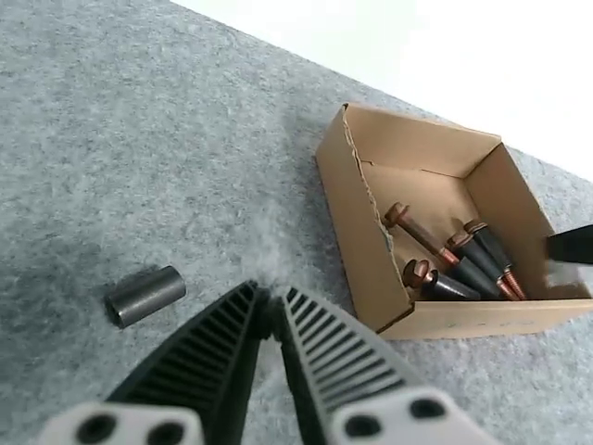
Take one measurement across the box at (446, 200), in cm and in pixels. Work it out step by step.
Actual size ≈ 15.6 cm
Edge pixels: (426, 121), (481, 335)
Apparent size = sqrt((481 - 426)^2 + (335 - 121)^2) = 221 px
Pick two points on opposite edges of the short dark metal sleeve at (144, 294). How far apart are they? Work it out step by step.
Actual size ≈ 1.7 cm
Edge pixels: (137, 280), (153, 311)
Apparent size = sqrt((153 - 137)^2 + (311 - 280)^2) = 35 px
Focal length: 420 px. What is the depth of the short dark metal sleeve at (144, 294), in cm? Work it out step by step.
Distance from the camera = focal length * actual size / apparent size = 420 * 1.7 / 35 = 20.4 cm
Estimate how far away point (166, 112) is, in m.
0.292
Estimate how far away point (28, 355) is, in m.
0.178
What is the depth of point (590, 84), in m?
0.395
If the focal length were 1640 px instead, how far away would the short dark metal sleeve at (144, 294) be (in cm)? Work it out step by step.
Distance from the camera = focal length * actual size / apparent size = 1640 * 1.7 / 35 = 79.7 cm
